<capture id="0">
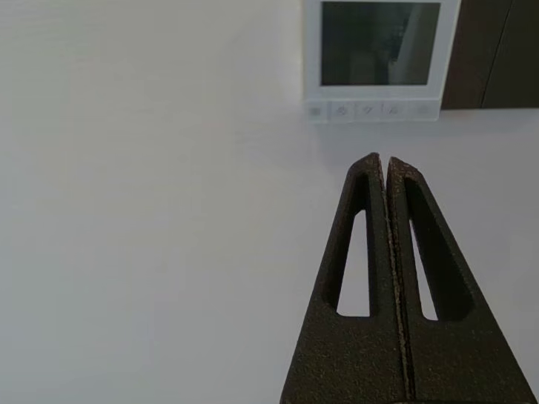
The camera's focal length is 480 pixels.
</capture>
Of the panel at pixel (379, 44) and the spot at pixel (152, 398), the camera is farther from the spot at pixel (152, 398).
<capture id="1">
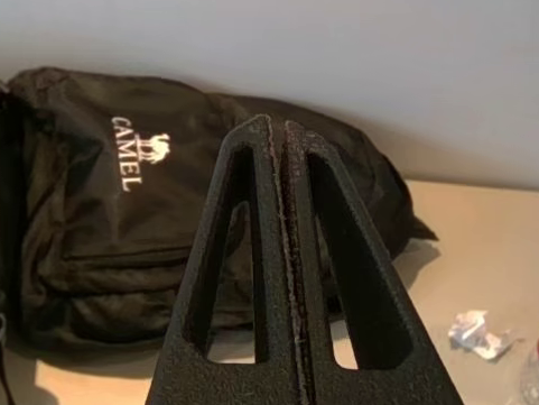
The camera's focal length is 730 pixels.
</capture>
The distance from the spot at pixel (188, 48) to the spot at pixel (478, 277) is fifteen inches.
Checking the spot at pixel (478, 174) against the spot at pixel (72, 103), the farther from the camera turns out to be the spot at pixel (478, 174).
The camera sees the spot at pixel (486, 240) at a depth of thirty-two inches.
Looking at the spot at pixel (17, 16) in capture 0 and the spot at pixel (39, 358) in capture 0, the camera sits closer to the spot at pixel (17, 16) in capture 0.
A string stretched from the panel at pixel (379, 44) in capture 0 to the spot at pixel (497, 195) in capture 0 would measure seven inches.
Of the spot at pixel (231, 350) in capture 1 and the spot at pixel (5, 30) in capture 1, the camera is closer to the spot at pixel (231, 350) in capture 1.
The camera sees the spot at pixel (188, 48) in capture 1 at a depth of thirty inches.
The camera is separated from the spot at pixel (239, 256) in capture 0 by fifteen inches.
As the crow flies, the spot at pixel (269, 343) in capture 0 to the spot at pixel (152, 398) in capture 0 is six inches.
